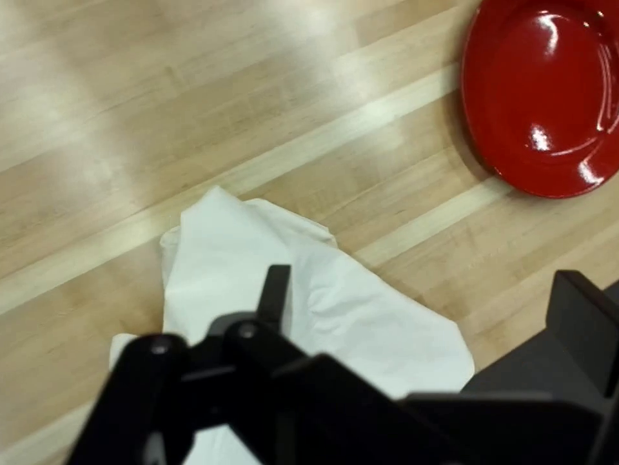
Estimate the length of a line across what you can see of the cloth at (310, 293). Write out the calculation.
Actual size ~ 28.5 cm
Endpoints: (163, 255), (459, 333)
Apparent size = sqrt((459 - 163)**2 + (333 - 255)**2) = 306 px
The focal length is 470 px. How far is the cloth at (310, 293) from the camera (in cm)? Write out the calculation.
Distance from the camera = focal length * actual size / apparent size = 470 * 28.5 / 306 = 43.8 cm
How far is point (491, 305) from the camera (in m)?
0.557
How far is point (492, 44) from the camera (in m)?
0.502
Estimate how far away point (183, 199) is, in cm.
43.9
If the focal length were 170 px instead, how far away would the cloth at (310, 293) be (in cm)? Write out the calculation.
Distance from the camera = focal length * actual size / apparent size = 170 * 28.5 / 306 = 15.8 cm
